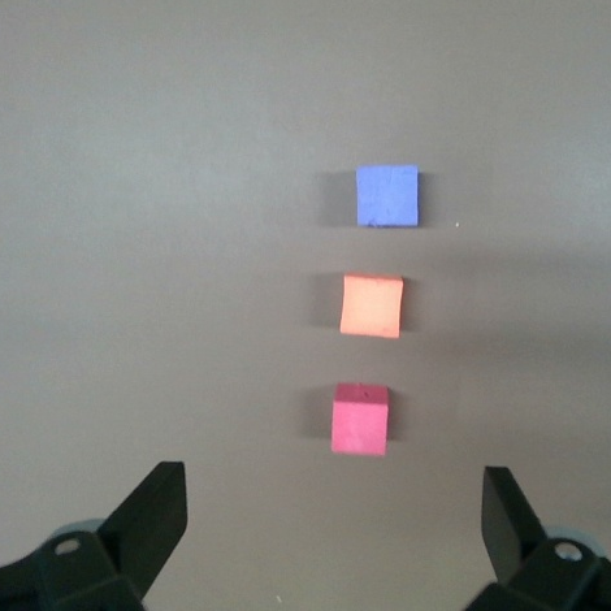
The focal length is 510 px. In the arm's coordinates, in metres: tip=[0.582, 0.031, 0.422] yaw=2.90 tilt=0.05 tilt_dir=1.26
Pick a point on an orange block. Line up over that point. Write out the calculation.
Orange block: at (372, 298)
Where the gripper would land: (358, 314)
Offset right in the image ≈ 0.014 m
Offset up in the image ≈ 0.017 m
Image right, in the arm's axes = (cos(yaw), sin(yaw)) = (cos(2.90), sin(2.90)) = (-0.971, 0.239)
Image up, in the arm's axes = (-sin(yaw), cos(yaw)) = (-0.239, -0.971)
Move = offset right × image right + offset up × image up = 0.014 × (-0.971, 0.239) + 0.017 × (-0.239, -0.971) = (-0.018, -0.013) m
Target = tip + move = (0.582, 0.031) + (-0.018, -0.013) = (0.564, 0.018) m
Distance to move = √((-0.018)² + (-0.013)²) = 0.022 m
Lined up before the move (within 0.02 m)? 0.022 ≥ 0.02, so no
